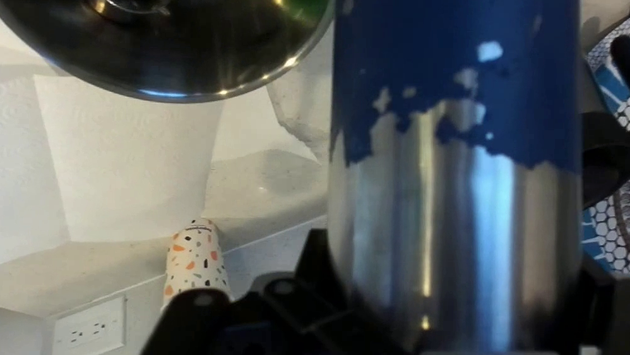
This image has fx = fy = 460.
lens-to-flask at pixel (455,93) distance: 0.11 meters
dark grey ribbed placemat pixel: Dark grey ribbed placemat not visible
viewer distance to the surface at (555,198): 0.11 meters
